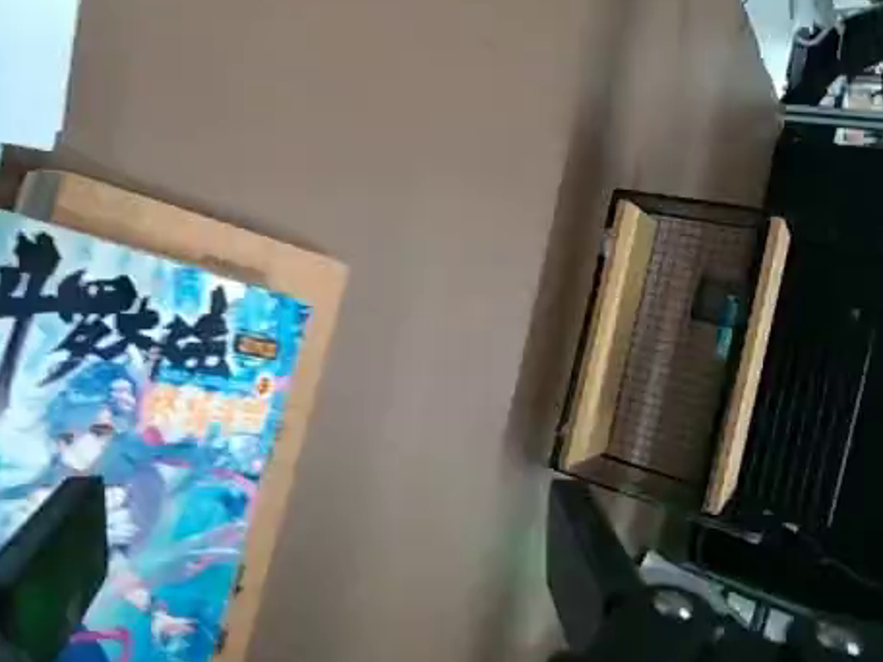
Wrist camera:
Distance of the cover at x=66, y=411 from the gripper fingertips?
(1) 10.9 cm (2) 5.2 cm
(1) 10.9 cm
